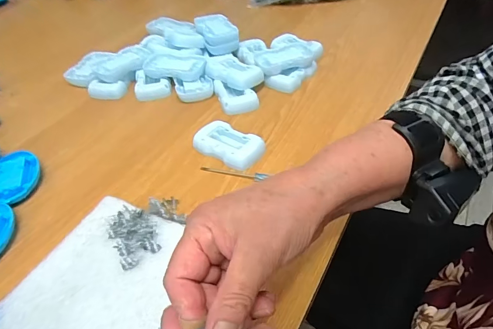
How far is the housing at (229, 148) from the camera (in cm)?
43.9
